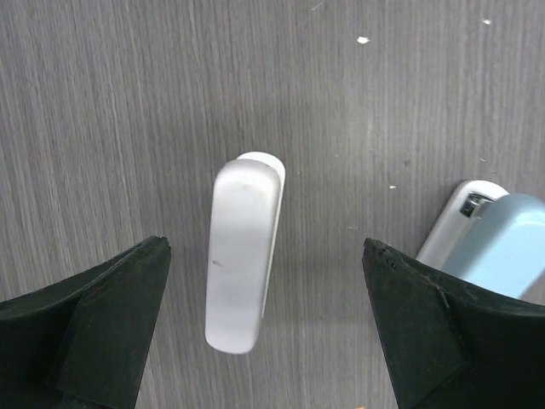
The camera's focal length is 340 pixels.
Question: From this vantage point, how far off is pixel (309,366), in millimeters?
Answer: 214 mm

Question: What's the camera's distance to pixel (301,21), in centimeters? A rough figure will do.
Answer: 18 cm

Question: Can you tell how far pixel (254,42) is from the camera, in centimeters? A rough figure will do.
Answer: 18 cm

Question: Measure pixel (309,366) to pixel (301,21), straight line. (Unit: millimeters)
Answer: 205 mm

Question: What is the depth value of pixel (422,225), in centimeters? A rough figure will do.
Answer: 19 cm

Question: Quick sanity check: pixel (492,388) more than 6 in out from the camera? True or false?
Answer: false

